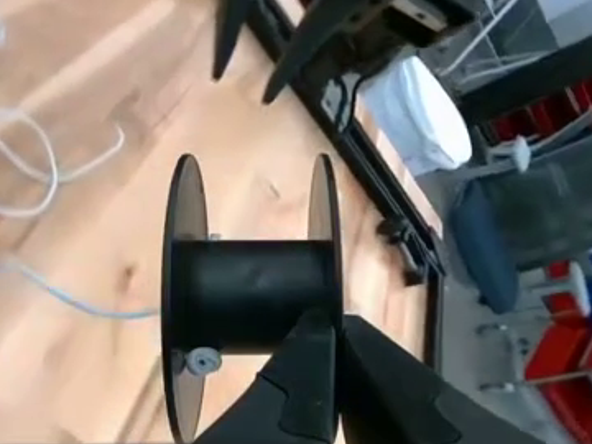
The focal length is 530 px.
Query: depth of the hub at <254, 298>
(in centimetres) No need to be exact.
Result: 12 centimetres
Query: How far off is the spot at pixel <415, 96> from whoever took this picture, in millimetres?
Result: 1724 millimetres
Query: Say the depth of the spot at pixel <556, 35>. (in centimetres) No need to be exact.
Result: 440 centimetres
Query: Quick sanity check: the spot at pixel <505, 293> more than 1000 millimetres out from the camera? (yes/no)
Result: Yes
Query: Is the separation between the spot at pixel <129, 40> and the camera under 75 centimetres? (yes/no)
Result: Yes
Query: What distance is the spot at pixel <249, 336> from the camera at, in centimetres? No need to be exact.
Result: 12 centimetres
